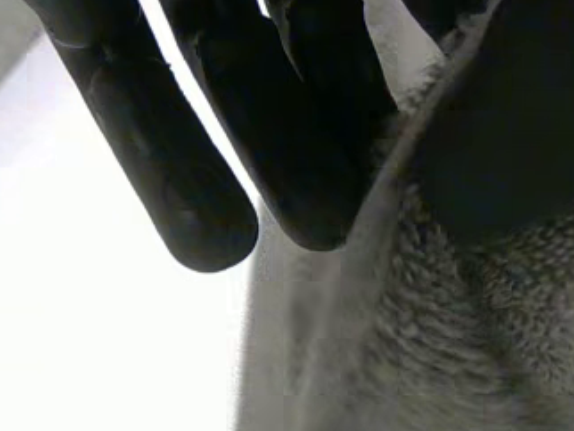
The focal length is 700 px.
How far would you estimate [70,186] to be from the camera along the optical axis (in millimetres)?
457

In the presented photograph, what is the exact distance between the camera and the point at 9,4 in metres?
0.664

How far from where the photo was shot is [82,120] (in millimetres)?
499

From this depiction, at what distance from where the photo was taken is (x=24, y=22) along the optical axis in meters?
0.672

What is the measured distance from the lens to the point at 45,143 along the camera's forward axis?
0.519 metres

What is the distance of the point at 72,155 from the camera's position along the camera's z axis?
47.8 centimetres
